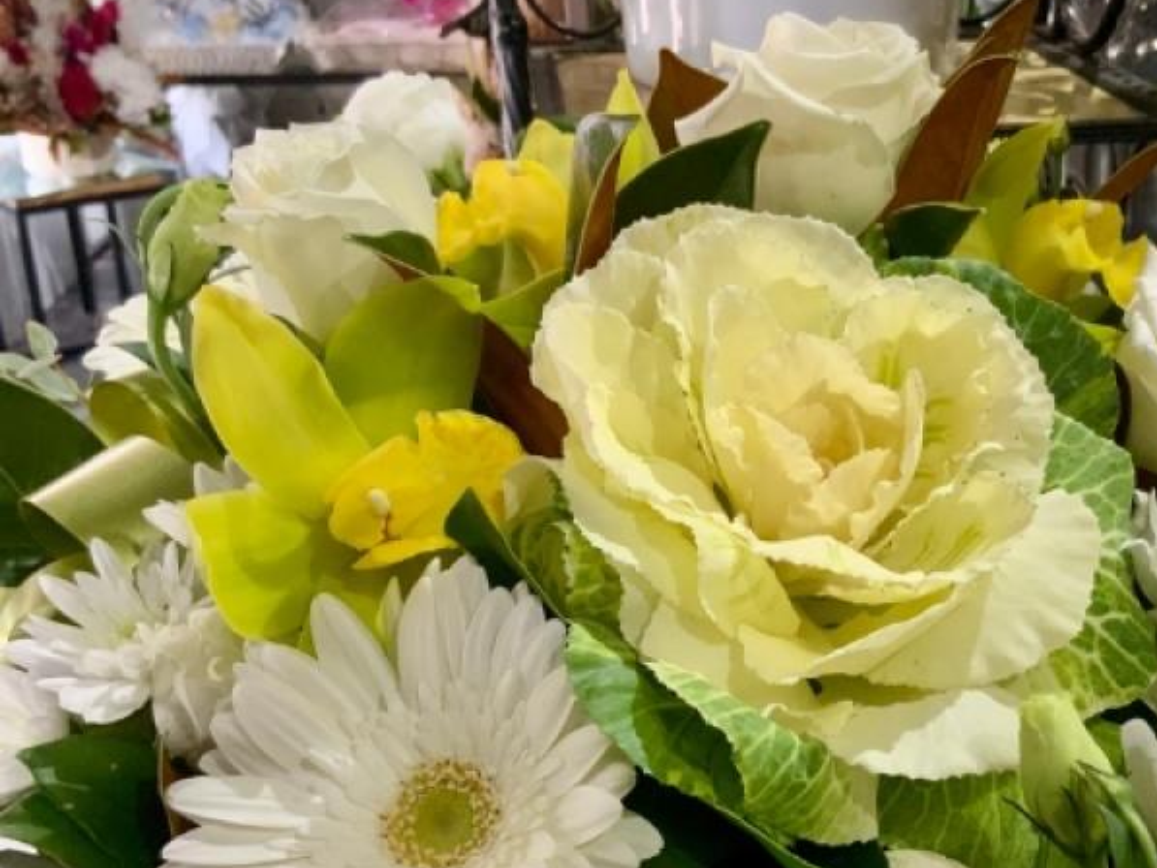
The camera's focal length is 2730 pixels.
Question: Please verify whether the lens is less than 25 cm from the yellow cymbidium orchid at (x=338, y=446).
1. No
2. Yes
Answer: 1.

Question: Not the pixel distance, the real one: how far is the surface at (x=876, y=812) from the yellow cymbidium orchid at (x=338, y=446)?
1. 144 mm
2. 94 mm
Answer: 1.

